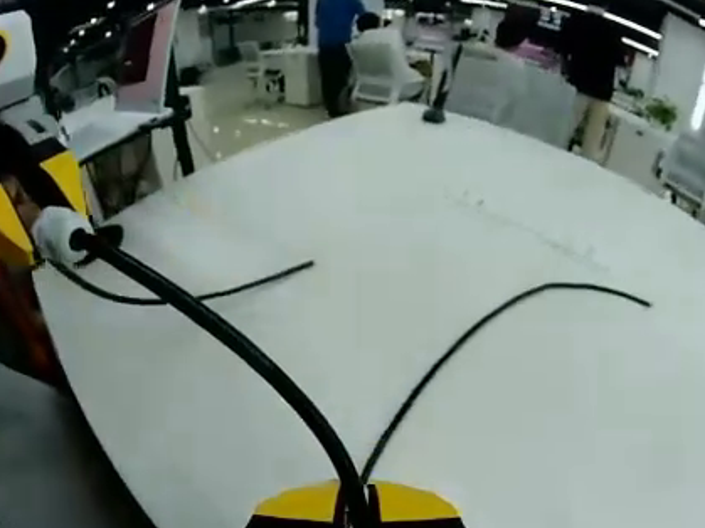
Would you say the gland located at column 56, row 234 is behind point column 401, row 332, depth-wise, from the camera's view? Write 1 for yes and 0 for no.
0

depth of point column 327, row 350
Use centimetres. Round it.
Around 32 cm.

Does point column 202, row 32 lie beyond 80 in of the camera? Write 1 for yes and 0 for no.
1

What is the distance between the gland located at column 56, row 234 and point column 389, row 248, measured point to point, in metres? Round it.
They're about 0.39 m apart.

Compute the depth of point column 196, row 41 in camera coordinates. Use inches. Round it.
Point column 196, row 41 sits about 176 in away.

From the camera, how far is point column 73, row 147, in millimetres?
Maybe 502 mm.

